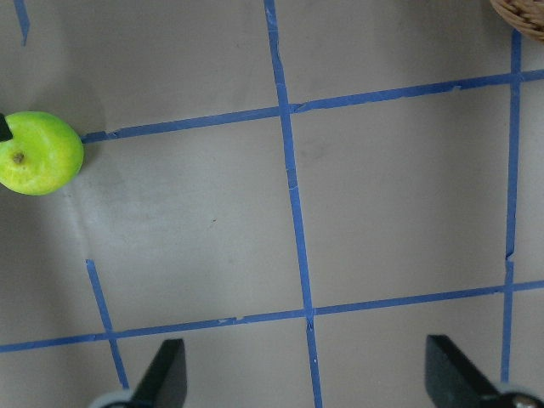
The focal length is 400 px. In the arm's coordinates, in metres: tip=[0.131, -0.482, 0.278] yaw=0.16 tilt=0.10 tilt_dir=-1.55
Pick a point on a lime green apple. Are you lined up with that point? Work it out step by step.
Lime green apple: at (42, 157)
Going straight down, the gripper lands at: (288, 202)
Gap right in the image ≈ -0.225 m
Gap up in the image ≈ 0.062 m
Image right, in the arm's axes = (cos(yaw), sin(yaw)) = (cos(0.16), sin(0.16)) = (0.987, 0.159)
Image up, in the arm's axes = (-sin(yaw), cos(yaw)) = (-0.159, 0.987)
Move = gap right × image right + gap up × image up = -0.225 × (0.987, 0.159) + 0.062 × (-0.159, 0.987) = (-0.232, 0.025) m
Goal = tip + move = (0.131, -0.482) + (-0.232, 0.025) = (-0.101, -0.457) m
Distance to move = √((-0.232)² + 0.025²) = 0.233 m
Lined up (within 0.02 m)? 0.233 ≥ 0.02, so no
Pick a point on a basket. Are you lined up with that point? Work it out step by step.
Basket: at (524, 14)
Going straight down, the gripper lands at: (288, 202)
Gap right in the image ≈ 0.192 m
Gap up in the image ≈ 0.168 m
Image right, in the arm's axes = (cos(yaw), sin(yaw)) = (cos(0.16), sin(0.16)) = (0.987, 0.159)
Image up, in the arm's axes = (-sin(yaw), cos(yaw)) = (-0.159, 0.987)
Move = gap right × image right + gap up × image up = 0.192 × (0.987, 0.159) + 0.168 × (-0.159, 0.987) = (0.163, 0.196) m
Goal = tip + move = (0.131, -0.482) + (0.163, 0.196) = (0.294, -0.286) m
Distance to move = √(0.163² + 0.196²) = 0.255 m
Lined up (within 0.02 m)? 0.255 ≥ 0.02, so no
